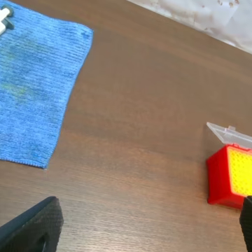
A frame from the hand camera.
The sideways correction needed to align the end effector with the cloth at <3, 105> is 0.22m to the left.
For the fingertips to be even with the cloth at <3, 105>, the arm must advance 0.22m.
